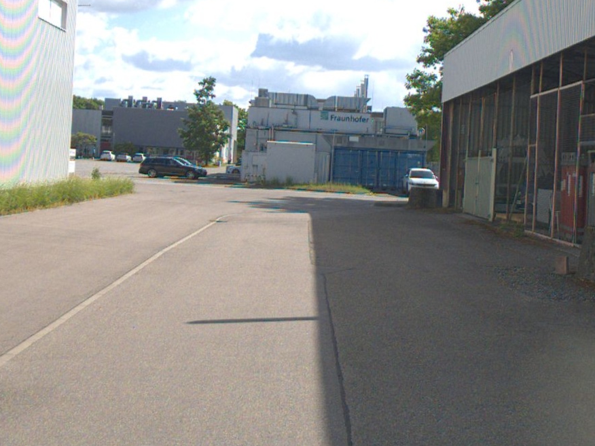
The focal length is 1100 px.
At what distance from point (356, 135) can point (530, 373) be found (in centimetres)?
6864

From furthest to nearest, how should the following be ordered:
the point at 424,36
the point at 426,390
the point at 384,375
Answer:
the point at 424,36 > the point at 384,375 > the point at 426,390

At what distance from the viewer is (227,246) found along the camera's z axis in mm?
20536

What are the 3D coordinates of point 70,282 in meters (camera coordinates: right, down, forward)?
(-2.85, 0.71, 13.91)

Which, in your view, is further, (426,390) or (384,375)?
(384,375)

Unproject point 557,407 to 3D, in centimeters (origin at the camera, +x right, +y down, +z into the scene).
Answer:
(170, 115, 722)

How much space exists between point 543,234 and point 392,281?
10.9 meters

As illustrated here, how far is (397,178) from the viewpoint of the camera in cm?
7073

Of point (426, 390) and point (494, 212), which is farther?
point (494, 212)

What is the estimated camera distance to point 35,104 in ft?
120

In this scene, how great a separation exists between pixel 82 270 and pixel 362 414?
915cm

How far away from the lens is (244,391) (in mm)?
7738

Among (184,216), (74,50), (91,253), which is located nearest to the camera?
(91,253)

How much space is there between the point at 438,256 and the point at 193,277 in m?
5.70

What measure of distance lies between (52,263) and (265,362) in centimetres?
776

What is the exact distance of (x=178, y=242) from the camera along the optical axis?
2124cm

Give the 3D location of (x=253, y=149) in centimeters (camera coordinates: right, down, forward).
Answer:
(-306, -495, 7657)

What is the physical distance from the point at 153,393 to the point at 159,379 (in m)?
0.58

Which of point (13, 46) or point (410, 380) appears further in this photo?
point (13, 46)

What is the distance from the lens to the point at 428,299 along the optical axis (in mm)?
12974

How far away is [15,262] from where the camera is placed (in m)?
15.6

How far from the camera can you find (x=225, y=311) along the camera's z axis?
11581mm

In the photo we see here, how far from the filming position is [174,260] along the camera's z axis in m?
17.5
